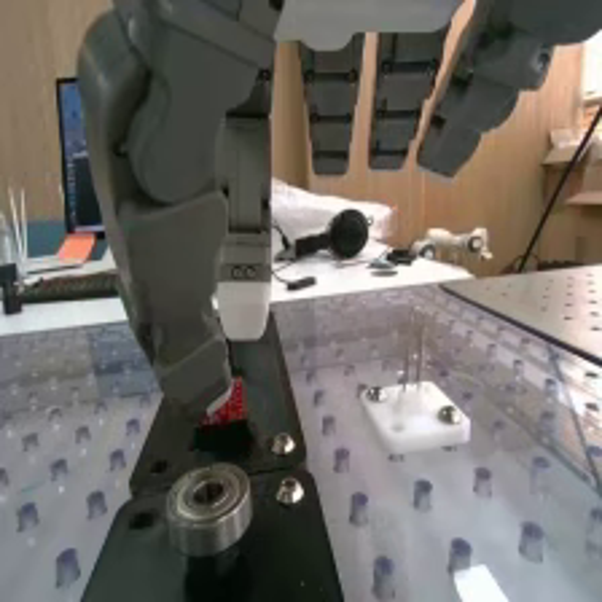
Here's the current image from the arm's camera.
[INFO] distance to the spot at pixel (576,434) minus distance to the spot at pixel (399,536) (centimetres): 3.9
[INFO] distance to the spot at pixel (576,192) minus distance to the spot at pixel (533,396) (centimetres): 246.1
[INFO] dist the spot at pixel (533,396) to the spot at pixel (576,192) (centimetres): 314.3
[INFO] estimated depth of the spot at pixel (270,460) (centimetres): 14.2
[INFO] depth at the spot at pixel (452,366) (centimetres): 22.2
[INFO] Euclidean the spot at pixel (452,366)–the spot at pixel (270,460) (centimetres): 13.1
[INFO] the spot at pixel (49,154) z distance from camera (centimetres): 242.0
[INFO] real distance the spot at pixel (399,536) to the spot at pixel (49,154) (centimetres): 297.9
